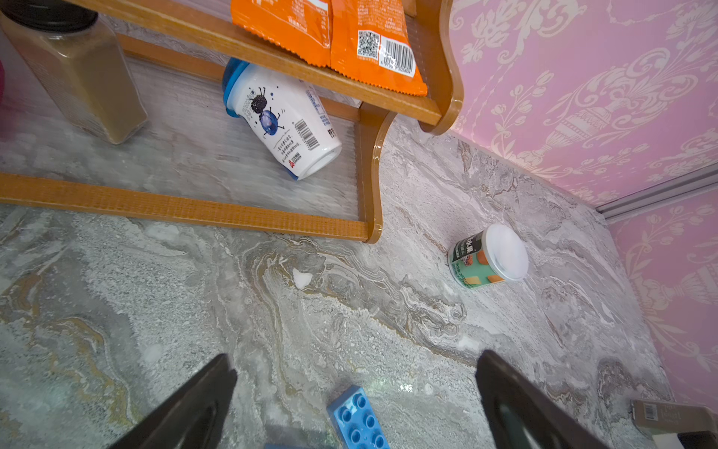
How far is the rack seen at (175, 19) laterally from where the fingertips are in metres? Roughly is fine. Tell me briefly. Answer: 0.09 metres left.
How deep is the rack seen at (175, 19) relative to the fingertips, in the gripper's pointing direction in metres? Roughly is fine. Tell me briefly. Answer: 0.09 metres from the fingertips.
What about the blue lego strip seen at (357, 427), within 0.09 metres of the jaw tips? (yes/no) Answer: No.
wrist view, how much up or down to line the jaws with the rack seen at (175, 19) in metres? Roughly is fine. Tell me briefly. Answer: Moving 0.12 metres up aligns it.
